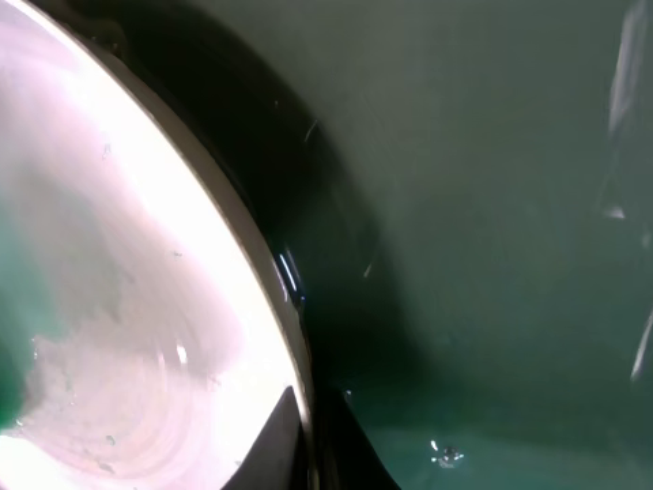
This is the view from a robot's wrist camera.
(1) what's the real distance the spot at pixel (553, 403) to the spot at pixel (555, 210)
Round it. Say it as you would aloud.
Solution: Four centimetres.
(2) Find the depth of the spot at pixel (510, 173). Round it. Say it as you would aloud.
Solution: Seven centimetres.
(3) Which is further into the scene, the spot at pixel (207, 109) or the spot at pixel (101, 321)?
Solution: The spot at pixel (101, 321).
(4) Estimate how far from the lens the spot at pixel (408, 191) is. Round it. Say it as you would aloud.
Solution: Eight centimetres.
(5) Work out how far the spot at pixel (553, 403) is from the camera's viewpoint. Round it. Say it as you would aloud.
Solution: Eight centimetres.
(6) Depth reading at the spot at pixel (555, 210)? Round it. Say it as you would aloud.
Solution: Seven centimetres.
